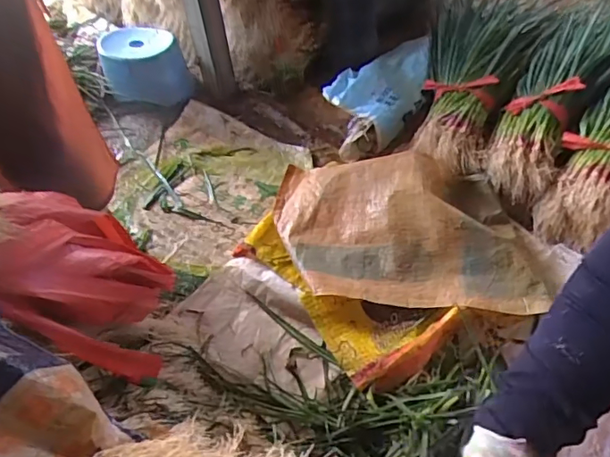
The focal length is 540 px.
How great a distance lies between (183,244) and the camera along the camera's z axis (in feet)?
4.97

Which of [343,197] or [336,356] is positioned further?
[343,197]

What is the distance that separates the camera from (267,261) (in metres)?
1.42

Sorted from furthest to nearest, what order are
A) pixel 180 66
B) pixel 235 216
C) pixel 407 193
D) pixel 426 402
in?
pixel 180 66, pixel 235 216, pixel 407 193, pixel 426 402

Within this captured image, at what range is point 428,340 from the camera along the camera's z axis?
121.5 centimetres

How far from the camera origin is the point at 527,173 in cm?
141.0

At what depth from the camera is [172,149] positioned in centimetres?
173.4

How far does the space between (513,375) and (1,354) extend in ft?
1.88

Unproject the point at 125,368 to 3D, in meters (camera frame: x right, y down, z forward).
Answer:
(-0.311, 0.242, 0.934)

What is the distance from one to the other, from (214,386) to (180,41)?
3.908 ft

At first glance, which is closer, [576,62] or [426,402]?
[426,402]

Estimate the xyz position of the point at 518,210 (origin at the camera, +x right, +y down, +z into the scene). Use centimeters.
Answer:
(58.2, -5.0, 146.4)

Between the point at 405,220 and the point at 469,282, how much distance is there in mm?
224

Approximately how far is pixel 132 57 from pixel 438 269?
1200mm

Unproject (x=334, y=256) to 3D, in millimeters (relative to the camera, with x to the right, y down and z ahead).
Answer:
(75, 72, 1373)

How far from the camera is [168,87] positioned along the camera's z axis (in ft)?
5.86

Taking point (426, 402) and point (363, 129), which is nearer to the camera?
point (426, 402)

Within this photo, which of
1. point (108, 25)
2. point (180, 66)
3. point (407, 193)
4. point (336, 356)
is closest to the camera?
point (336, 356)

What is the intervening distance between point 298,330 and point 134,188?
700 mm

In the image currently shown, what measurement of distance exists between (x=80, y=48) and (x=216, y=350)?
1.31 m

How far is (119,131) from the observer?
1.77 meters

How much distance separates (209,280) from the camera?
1.42m

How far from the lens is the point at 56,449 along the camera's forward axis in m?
0.64
